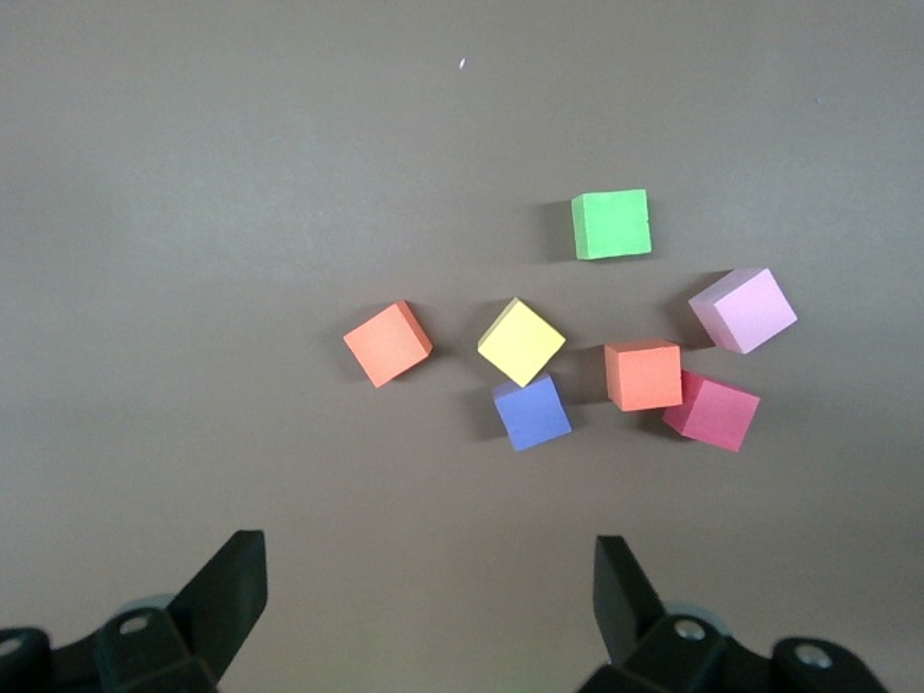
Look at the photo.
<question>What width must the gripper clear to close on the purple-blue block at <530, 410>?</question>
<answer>2 inches</answer>
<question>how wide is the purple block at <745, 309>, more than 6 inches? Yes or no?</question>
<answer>no</answer>
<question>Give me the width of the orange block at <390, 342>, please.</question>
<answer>3 inches</answer>
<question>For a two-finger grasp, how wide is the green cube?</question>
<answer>3 inches</answer>
